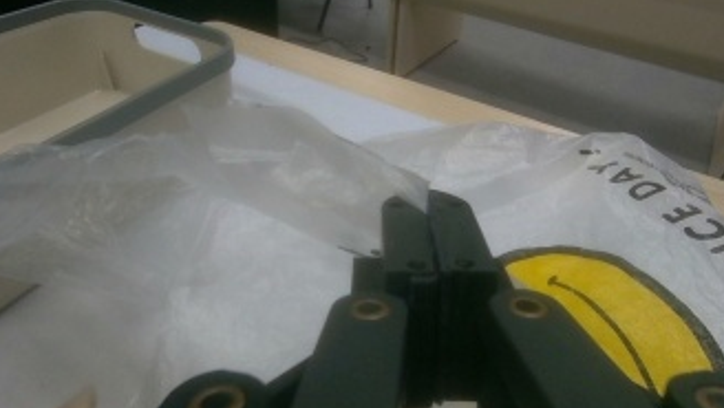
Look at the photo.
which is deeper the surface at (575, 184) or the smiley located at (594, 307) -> My answer is the surface at (575, 184).
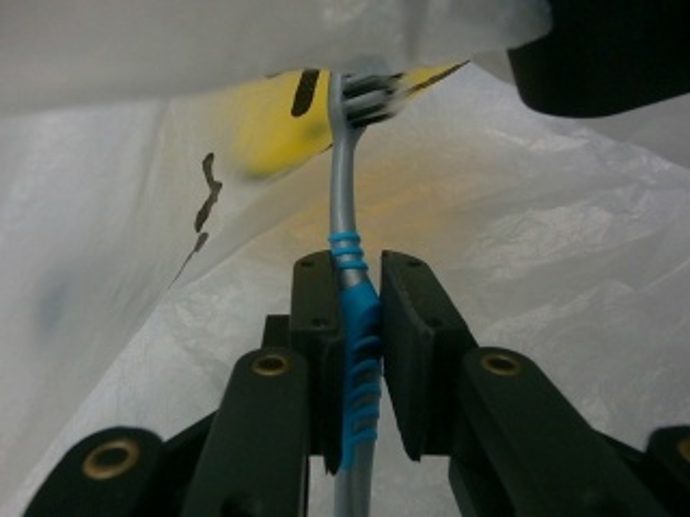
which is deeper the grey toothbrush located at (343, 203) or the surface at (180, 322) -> My answer is the surface at (180, 322).
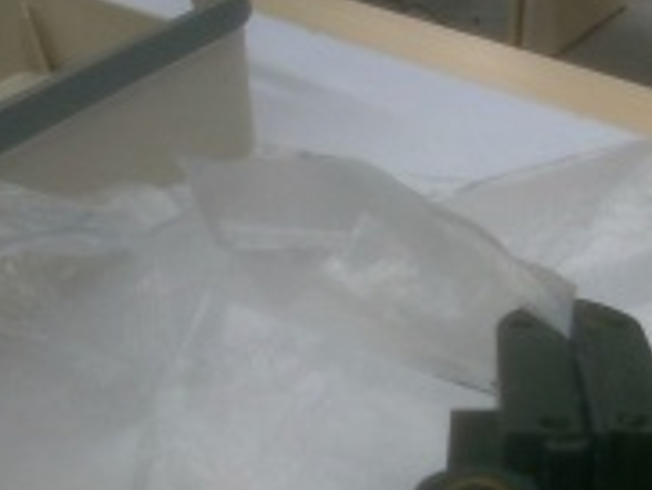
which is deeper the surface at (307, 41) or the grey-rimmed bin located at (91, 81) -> My answer is the surface at (307, 41).
